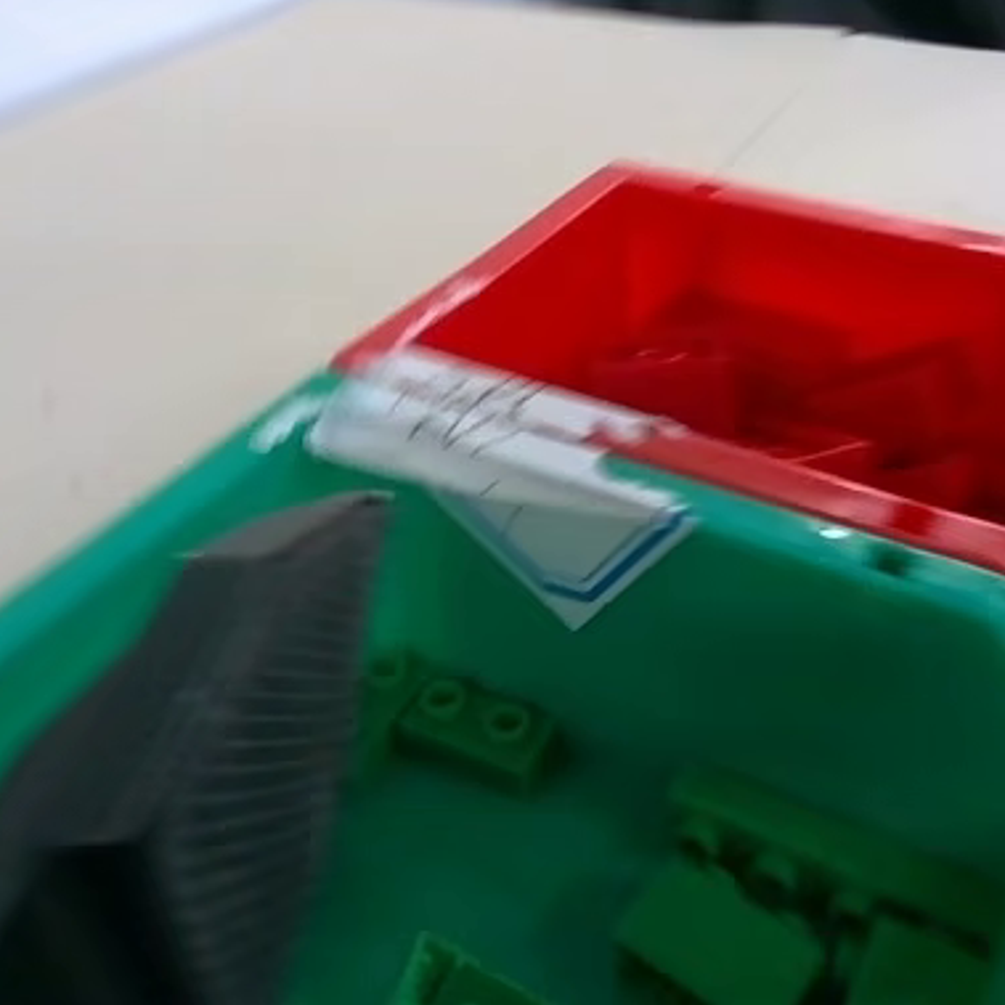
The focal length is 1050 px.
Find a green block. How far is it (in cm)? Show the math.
Position in the image: (741, 961)
Edge pixels: (690, 1000), (762, 909)
Size in the image = sqrt((762 - 690)^2 + (1000 - 909)^2) = 116 px
Physical size: about 2.0 cm
Depth = focal length * physical size / size in the image = 1050 * 2.0 / 116 = 18.1 cm
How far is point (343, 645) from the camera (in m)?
0.089
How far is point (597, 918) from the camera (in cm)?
19.2
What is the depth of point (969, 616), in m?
0.160
